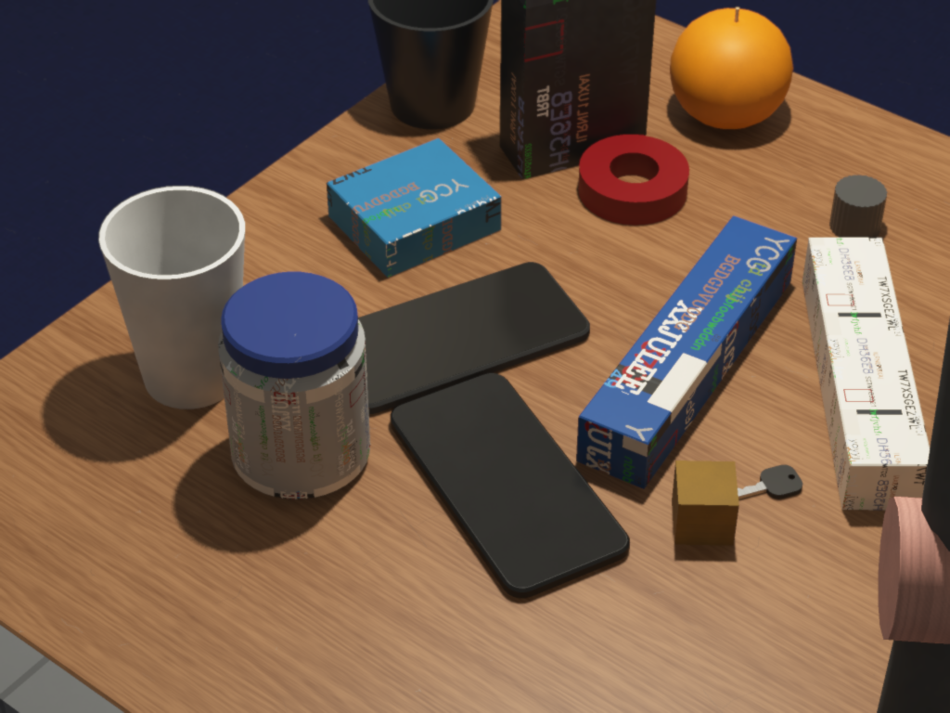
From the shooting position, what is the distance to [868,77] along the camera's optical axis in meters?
2.802

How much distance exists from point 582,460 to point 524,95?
26.7 cm

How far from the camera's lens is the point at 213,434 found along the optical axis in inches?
44.20

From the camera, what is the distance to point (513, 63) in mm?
1249

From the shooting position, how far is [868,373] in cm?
110.6

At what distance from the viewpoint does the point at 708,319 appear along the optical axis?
113.9cm

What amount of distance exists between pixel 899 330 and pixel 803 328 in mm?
72

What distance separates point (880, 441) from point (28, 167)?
5.931 feet

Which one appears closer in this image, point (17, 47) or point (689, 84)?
point (689, 84)

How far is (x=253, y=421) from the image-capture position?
1044 mm

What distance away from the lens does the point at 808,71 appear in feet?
9.232

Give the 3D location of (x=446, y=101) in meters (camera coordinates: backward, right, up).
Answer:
(-1.315, -0.019, 0.170)

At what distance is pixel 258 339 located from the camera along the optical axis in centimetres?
102.2

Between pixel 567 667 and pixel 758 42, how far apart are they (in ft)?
1.575

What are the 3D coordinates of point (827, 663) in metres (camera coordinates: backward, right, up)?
(-1.004, 0.179, -0.156)

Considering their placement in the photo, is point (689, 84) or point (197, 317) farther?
point (689, 84)
